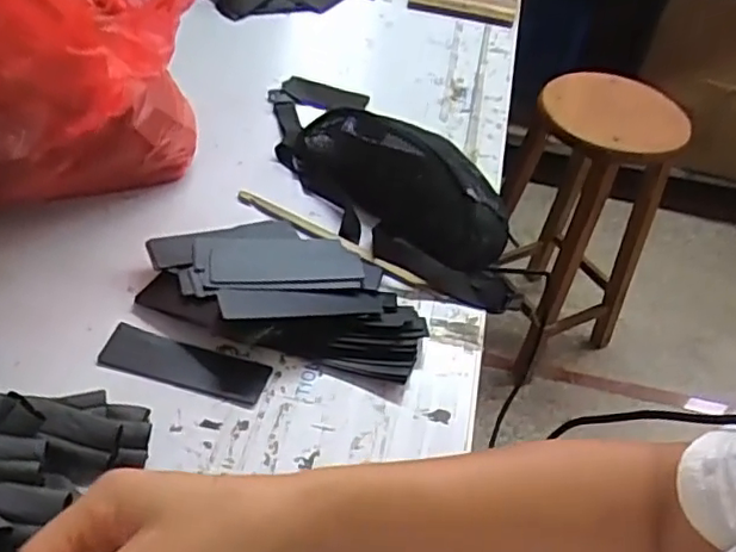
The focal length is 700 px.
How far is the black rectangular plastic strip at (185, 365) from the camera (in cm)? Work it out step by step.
Endpoints: (106, 342), (265, 388)
Real size ≈ 15.0 cm
Size in pixels = sqrt((265 - 106)^2 + (388 - 342)^2) = 166 px
Distance from the camera = focal length * real size / size in pixels = 700 * 15.0 / 166 = 63.3 cm
